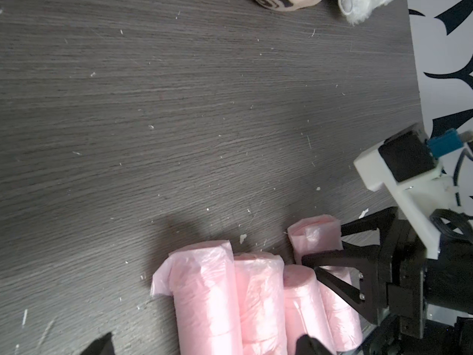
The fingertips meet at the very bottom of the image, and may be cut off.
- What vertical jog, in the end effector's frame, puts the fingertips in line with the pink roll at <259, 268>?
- 4.4 cm down
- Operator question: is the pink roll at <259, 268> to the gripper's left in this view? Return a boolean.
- false
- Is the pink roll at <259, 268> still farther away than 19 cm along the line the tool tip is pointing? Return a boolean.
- false
